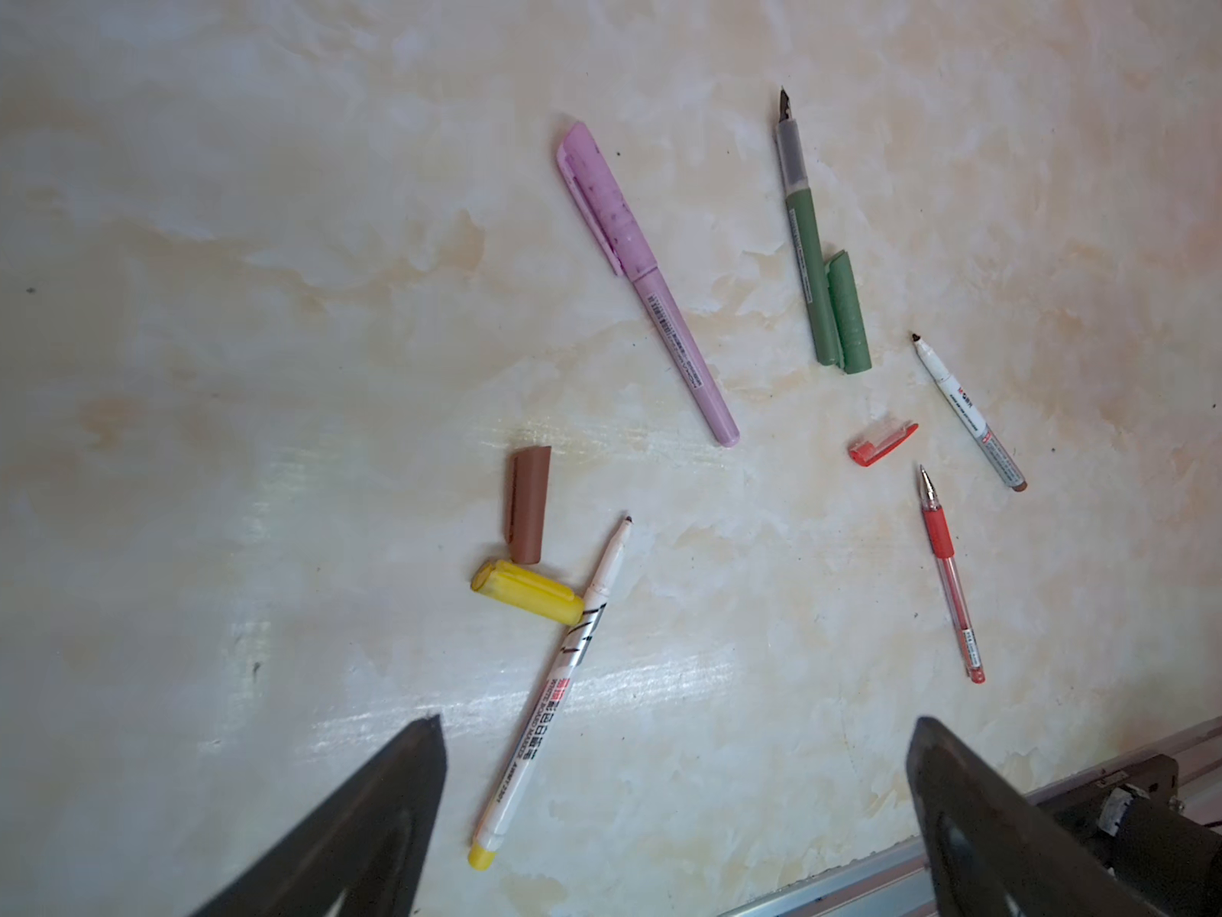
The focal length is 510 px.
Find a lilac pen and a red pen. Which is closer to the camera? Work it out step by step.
Lilac pen: pixel (596, 192), depth ≈ 20.1 cm
Red pen: pixel (938, 529), depth ≈ 29.9 cm
Depths: 20.1 < 29.9
Answer: lilac pen
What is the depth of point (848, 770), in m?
0.281
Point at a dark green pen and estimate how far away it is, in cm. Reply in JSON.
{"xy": [790, 147], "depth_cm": 24.6}
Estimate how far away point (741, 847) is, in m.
0.250
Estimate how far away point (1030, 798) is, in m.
0.357
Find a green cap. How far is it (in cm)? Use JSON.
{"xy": [841, 272], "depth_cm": 25.8}
